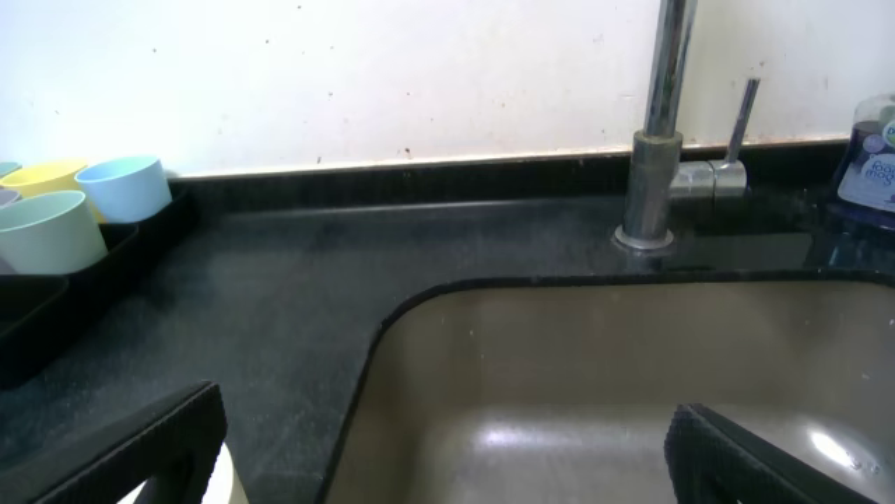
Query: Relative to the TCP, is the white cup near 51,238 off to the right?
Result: Nope.
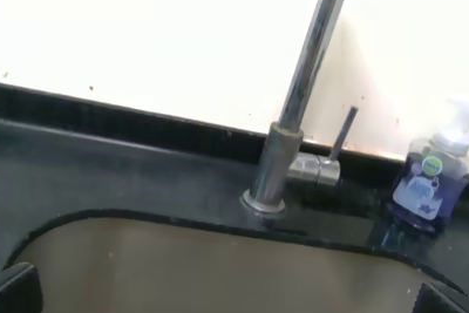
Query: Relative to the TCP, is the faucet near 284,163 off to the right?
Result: Yep.
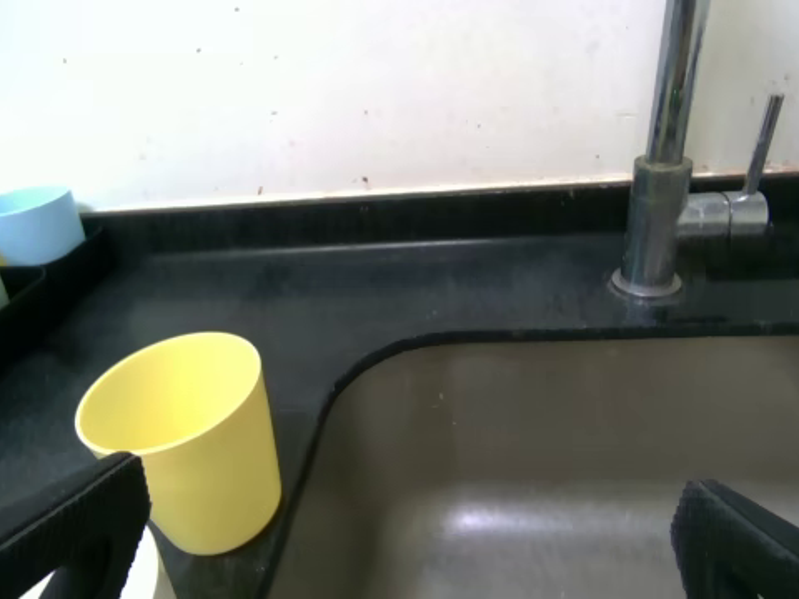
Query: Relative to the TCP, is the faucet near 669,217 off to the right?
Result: Yep.
